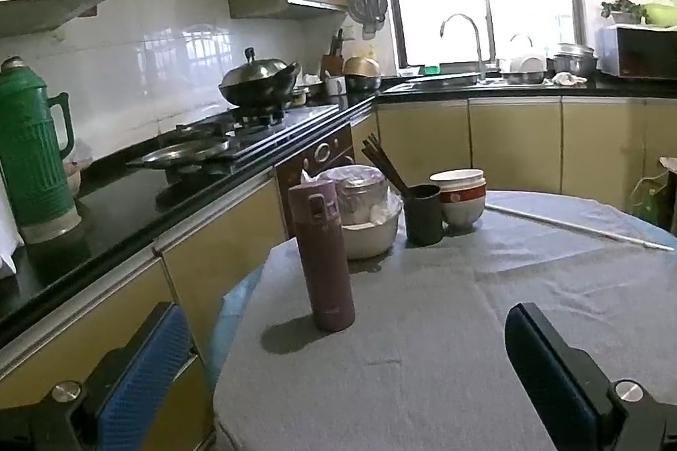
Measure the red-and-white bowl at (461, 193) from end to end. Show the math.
Physical span ≈ 12.5 cm
Endpoints: (455, 170), (469, 228)
Apparent span = √((469 − 455)² + (228 − 170)²) = 60 px
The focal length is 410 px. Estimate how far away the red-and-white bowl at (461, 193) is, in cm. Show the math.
Depth = focal length × physical span / apparent span = 410 × 12.5 / 60 = 85.4 cm
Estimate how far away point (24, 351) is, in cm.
39.4
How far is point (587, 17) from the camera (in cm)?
184.0
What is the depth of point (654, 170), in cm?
148.5
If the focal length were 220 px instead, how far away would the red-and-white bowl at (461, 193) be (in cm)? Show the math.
Depth = focal length × physical span / apparent span = 220 × 12.5 / 60 = 45.8 cm
